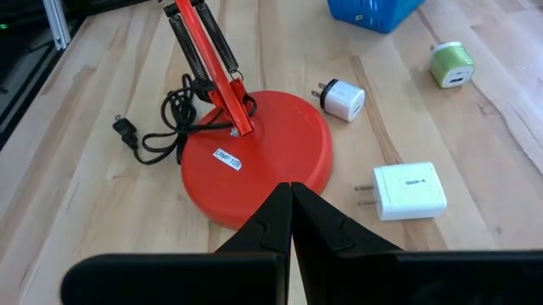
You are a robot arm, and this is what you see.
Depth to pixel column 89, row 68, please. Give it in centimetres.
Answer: 45.5 centimetres
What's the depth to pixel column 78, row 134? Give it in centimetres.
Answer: 36.5 centimetres
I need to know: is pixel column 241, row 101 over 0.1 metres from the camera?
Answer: Yes
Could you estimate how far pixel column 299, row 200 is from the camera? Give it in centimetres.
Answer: 8.7 centimetres
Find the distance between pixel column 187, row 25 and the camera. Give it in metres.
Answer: 0.214 metres
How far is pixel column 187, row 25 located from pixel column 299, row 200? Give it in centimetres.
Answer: 18.5 centimetres
